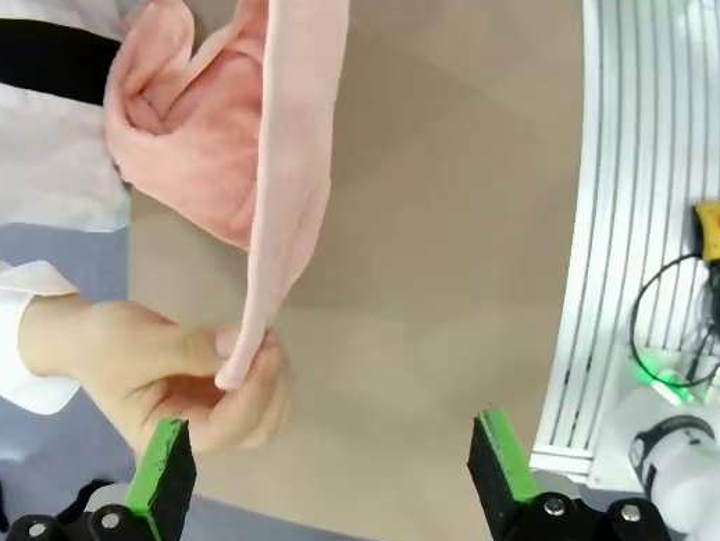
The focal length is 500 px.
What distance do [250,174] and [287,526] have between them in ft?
5.007

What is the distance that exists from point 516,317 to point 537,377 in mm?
81

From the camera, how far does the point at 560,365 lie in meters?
0.715

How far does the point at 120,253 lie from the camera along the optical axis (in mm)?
1715

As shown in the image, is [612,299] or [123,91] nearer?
[123,91]

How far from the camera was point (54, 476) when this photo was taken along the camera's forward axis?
1982 mm

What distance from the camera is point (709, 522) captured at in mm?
380

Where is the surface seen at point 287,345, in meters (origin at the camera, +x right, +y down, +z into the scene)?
(-0.095, 0.098, 0.652)

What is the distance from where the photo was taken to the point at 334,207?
0.617 metres

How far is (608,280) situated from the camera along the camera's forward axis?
0.685 meters

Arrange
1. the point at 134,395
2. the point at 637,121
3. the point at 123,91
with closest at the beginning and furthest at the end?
the point at 134,395, the point at 123,91, the point at 637,121

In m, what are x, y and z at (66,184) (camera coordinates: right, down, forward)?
(-0.388, -0.118, 0.585)

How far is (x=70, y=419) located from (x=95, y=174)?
1.743 m

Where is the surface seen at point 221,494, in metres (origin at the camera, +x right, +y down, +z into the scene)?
(-0.212, 0.346, 0.708)

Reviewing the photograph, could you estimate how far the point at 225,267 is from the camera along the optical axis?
2.158 feet

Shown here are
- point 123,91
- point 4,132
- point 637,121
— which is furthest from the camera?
point 637,121

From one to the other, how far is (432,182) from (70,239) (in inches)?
66.97

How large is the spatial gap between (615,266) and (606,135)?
191 mm

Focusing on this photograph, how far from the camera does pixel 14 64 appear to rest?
44.7 centimetres

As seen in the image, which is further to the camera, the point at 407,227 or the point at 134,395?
the point at 407,227

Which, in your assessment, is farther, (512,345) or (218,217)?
(218,217)

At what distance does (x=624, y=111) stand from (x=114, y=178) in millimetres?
747

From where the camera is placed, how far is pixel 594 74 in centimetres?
65.4
